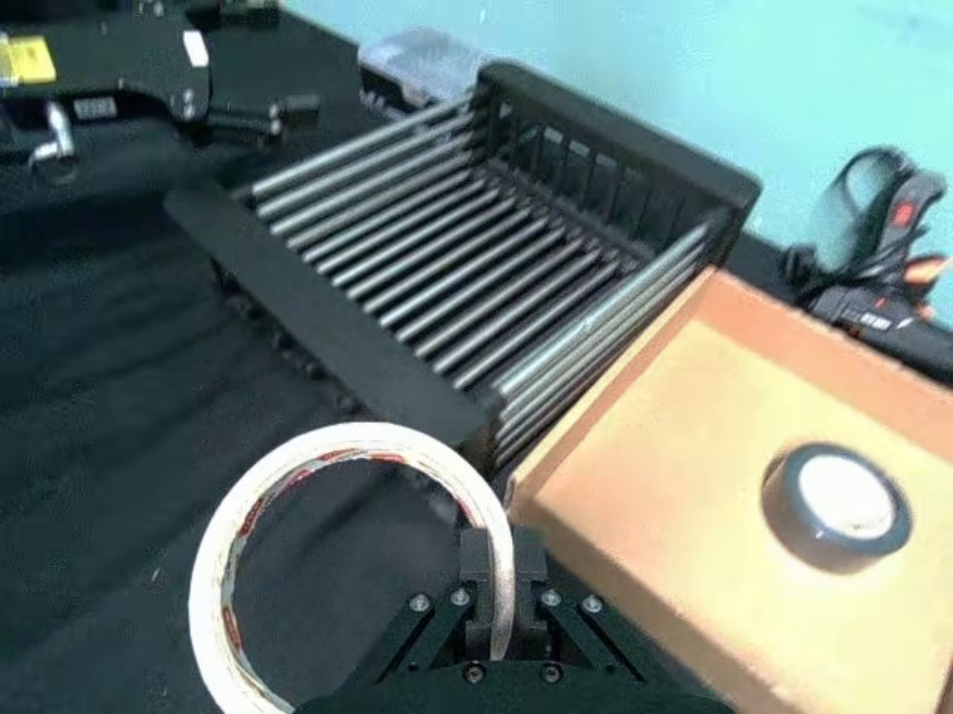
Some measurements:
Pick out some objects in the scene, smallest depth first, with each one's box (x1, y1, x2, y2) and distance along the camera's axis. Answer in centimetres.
black tape roll: [762, 443, 911, 573]; 27.4 cm
cardboard box: [508, 271, 953, 714]; 30.5 cm
black power tool: [783, 147, 953, 384]; 36.1 cm
black metal dish rack: [167, 64, 759, 475]; 38.9 cm
clear plastic case: [359, 27, 494, 112]; 50.4 cm

